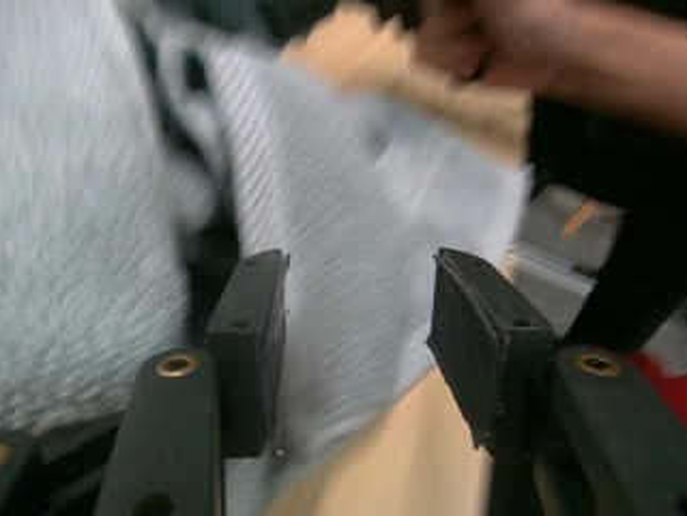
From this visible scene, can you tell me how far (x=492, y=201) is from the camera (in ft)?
0.932

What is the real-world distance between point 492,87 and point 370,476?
0.250 meters

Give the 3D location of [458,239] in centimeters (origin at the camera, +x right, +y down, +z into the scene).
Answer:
(5.9, -0.9, 24.4)

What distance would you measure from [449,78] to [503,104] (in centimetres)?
11.7

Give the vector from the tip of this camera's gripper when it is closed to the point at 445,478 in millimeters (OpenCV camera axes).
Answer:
(32, 70, 51)

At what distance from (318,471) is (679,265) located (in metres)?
0.372

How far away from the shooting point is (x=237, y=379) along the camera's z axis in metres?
0.071

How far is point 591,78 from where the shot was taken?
0.283m

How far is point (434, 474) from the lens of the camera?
164mm

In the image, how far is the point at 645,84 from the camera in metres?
0.281

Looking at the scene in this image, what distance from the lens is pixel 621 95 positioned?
0.942ft

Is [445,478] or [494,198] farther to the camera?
[494,198]

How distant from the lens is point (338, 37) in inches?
15.86

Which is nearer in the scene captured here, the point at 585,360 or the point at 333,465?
the point at 585,360

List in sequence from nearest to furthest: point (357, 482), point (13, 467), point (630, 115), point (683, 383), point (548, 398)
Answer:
point (13, 467) → point (548, 398) → point (357, 482) → point (683, 383) → point (630, 115)

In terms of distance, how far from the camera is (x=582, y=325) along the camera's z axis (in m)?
0.461

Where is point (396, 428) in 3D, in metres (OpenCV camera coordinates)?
(0.019, 0.062, 0.171)

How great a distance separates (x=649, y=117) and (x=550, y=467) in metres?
0.300

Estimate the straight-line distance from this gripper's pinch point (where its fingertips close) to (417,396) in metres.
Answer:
0.090

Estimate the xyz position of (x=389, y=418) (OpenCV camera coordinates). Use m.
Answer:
(0.017, 0.060, 0.175)

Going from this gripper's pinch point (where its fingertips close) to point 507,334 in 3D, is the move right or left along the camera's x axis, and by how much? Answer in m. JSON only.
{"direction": "right", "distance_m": 0.022}

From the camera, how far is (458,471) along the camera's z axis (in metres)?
0.168

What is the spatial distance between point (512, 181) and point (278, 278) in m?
0.256

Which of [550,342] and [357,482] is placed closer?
[550,342]

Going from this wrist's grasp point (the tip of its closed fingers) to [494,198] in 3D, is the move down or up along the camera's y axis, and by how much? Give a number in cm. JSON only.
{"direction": "up", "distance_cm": 4.2}

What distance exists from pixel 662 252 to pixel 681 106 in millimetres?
148

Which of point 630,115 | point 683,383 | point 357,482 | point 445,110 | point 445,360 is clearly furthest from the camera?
point 445,110
